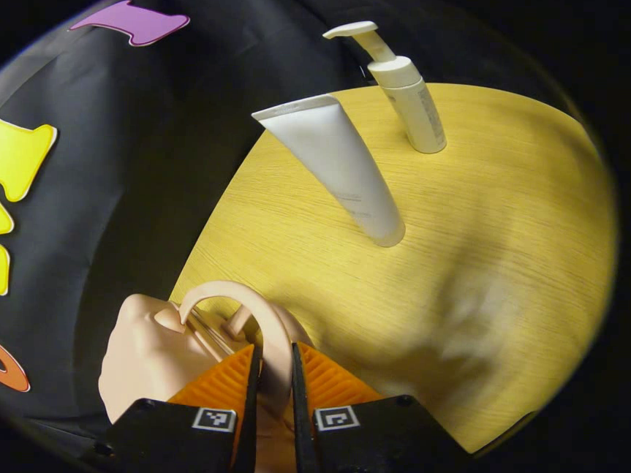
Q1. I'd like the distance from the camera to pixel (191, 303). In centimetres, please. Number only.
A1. 14.5

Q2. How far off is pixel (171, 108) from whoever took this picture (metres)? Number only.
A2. 0.267

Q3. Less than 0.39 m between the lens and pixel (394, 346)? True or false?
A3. true

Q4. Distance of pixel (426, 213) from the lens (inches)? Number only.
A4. 8.5

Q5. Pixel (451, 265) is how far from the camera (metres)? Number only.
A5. 0.185

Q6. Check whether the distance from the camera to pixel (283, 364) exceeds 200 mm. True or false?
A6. false

